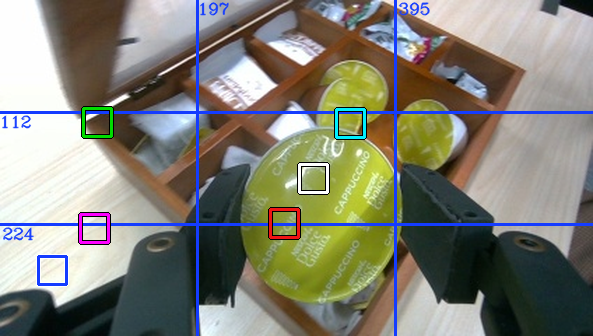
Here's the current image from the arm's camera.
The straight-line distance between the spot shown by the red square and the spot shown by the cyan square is 0.162 m.
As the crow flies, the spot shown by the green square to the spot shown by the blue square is 0.094 m.
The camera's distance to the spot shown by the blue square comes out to 0.181 m.
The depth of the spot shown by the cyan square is 0.230 m.
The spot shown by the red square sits 0.082 m from the camera.
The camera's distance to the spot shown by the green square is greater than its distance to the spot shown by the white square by 0.095 m.
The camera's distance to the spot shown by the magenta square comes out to 0.197 m.
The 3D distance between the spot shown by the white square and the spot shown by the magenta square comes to 0.181 m.
